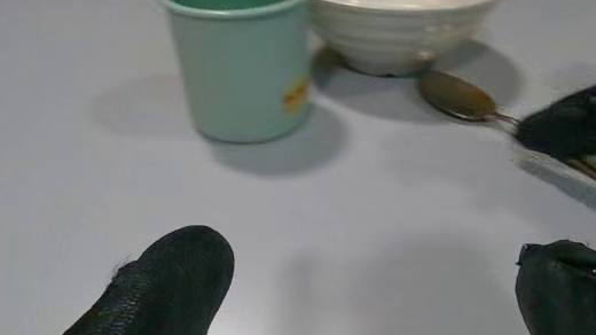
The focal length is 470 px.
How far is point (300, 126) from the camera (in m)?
0.311
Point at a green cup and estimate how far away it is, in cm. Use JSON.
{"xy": [236, 18], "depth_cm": 24.5}
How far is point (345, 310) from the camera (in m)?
0.209
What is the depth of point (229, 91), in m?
0.275
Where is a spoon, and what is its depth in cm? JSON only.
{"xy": [459, 99], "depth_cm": 32.8}
